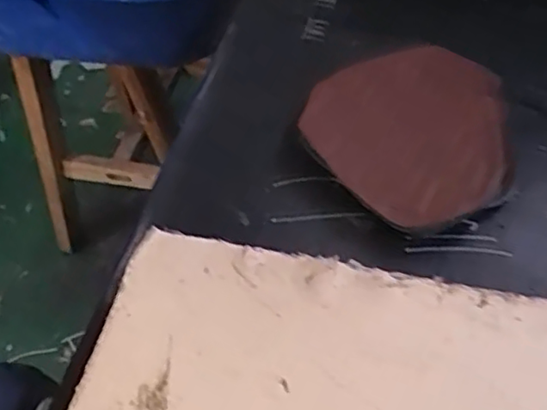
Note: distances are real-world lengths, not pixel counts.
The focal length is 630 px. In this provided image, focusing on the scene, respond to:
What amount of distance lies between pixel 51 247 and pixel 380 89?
1.032 metres

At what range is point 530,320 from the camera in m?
0.234

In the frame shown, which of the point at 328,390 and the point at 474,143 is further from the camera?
the point at 474,143

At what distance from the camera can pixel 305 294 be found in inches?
9.60

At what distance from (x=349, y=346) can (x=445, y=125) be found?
12.4cm

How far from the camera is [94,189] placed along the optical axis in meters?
1.193

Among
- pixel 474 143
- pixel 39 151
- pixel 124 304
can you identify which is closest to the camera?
pixel 124 304

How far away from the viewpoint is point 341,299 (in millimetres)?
242

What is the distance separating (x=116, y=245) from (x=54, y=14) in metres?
0.698

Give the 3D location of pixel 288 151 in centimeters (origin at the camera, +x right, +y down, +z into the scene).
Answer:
(0.8, -2.6, 31.9)

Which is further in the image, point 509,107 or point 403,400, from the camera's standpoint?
point 509,107

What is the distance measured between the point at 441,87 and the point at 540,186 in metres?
0.070

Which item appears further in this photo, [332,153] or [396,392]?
[332,153]

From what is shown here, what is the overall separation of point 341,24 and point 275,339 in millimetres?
227

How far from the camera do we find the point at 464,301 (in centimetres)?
23.9

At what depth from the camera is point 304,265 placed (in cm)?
25.2

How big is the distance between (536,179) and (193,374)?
0.628 ft

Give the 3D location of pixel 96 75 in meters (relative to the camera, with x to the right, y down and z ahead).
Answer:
(-0.400, -0.291, 1.487)

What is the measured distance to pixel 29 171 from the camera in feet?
4.327

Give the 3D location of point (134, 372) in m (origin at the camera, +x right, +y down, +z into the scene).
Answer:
(-0.051, 0.062, 0.228)

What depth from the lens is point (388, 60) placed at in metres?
0.337

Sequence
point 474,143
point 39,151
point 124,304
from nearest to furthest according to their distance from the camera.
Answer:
point 124,304
point 474,143
point 39,151

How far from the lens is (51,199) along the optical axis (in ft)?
3.557
